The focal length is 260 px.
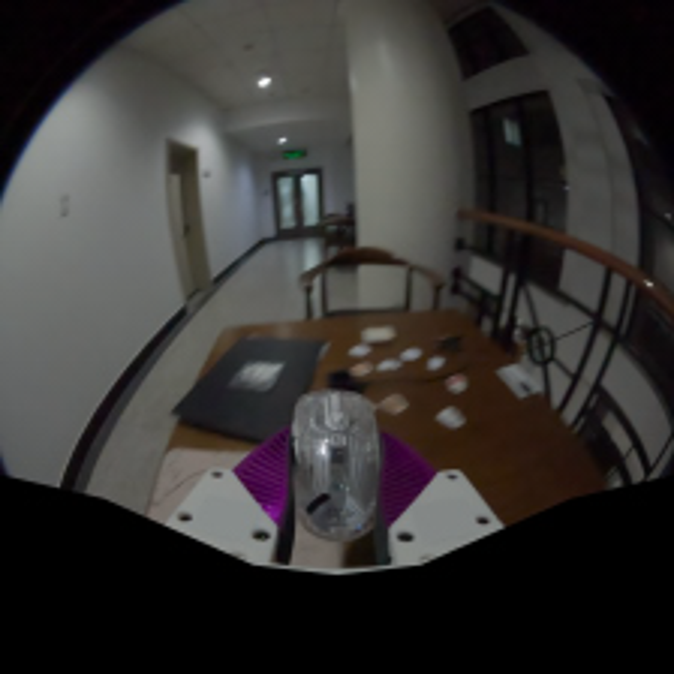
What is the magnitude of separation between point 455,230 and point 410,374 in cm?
129.2

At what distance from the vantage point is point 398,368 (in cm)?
53.3

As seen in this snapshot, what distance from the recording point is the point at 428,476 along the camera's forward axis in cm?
9.5

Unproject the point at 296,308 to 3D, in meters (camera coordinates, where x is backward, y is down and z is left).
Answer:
(-2.813, -0.298, 0.443)

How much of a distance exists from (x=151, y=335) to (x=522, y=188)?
5741 millimetres

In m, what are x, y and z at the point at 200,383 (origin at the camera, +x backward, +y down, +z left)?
(-0.480, 0.097, 0.280)

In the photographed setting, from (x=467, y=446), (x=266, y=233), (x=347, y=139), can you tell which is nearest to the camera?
(x=467, y=446)

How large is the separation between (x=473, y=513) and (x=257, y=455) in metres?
0.10

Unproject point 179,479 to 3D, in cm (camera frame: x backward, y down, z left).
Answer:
(-29.2, 21.4, 23.5)

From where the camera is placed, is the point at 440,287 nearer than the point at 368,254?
Yes

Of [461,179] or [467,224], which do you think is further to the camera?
[467,224]

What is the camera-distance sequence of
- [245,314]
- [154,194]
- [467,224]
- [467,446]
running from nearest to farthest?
[467,446] < [467,224] < [154,194] < [245,314]

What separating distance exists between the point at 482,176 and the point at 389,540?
19.503 feet

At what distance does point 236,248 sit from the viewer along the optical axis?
4.70 meters

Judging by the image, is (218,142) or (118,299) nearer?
(118,299)

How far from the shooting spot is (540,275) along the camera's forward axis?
3.53 metres

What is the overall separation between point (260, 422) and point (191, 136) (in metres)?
3.72

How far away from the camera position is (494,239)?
457.1 centimetres

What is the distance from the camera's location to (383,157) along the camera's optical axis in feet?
4.33

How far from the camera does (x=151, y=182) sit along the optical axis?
1685 millimetres

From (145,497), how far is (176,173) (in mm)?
3566

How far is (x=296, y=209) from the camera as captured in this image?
252.89 inches

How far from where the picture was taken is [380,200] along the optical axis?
4.876 ft
